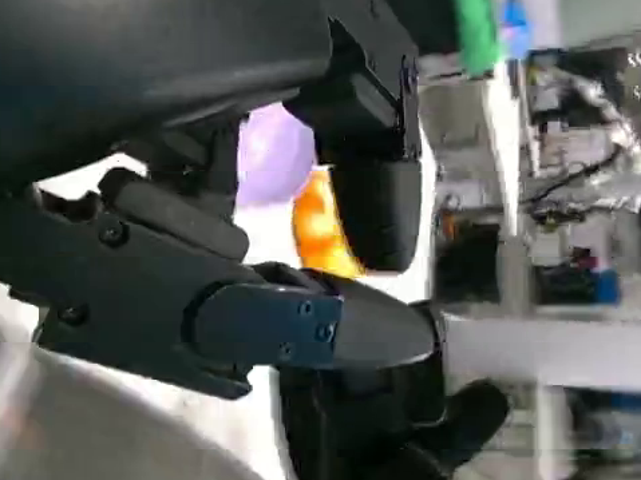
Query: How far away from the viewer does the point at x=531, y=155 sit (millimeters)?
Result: 3007 mm
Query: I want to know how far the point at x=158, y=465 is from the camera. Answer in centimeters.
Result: 139.4 cm
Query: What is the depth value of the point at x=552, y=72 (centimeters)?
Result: 230.7 cm
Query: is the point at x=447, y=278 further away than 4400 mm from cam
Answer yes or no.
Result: no
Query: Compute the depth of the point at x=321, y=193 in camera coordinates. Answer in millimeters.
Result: 441 mm
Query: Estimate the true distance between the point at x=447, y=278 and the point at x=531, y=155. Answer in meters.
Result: 0.966 m
